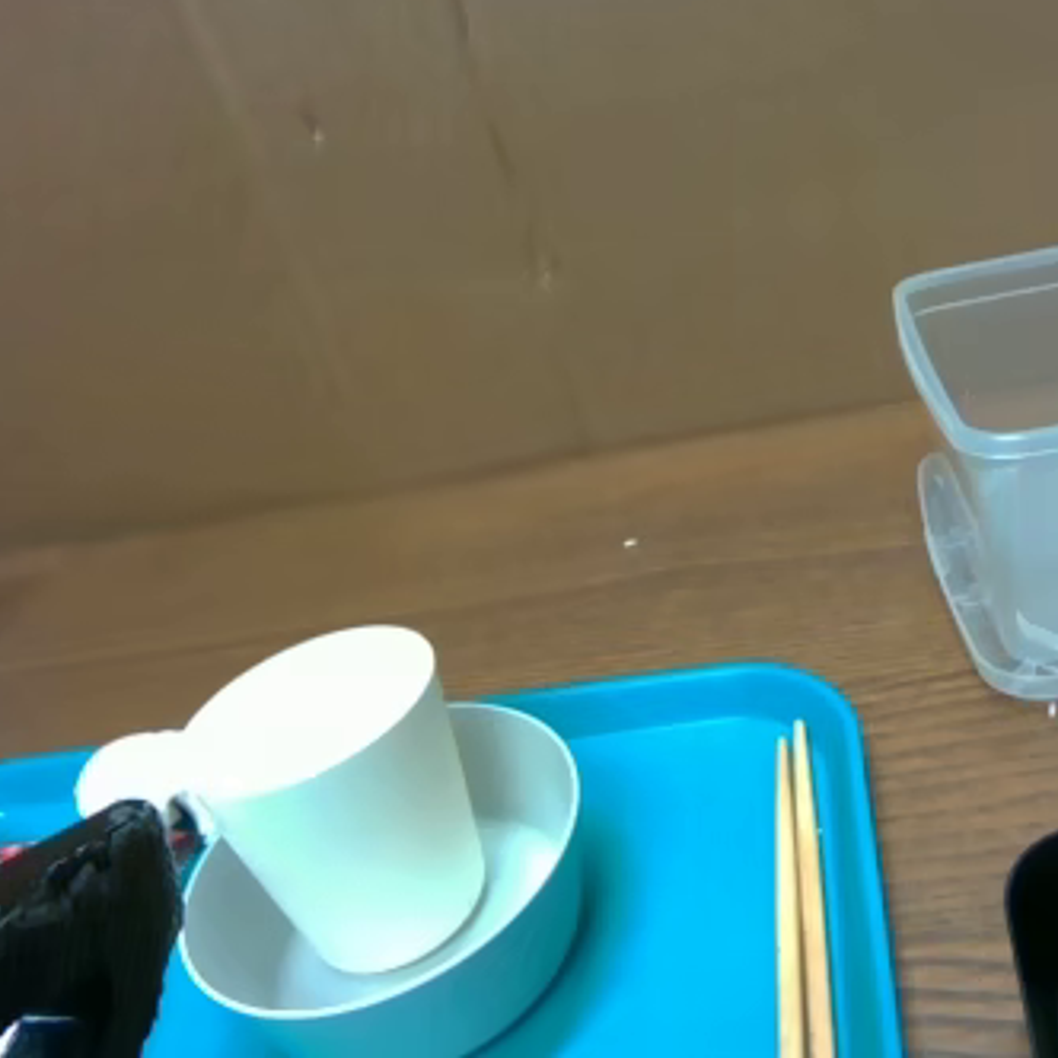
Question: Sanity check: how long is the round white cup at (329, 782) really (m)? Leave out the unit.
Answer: 0.103

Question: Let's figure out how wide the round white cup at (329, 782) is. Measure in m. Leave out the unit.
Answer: 0.068

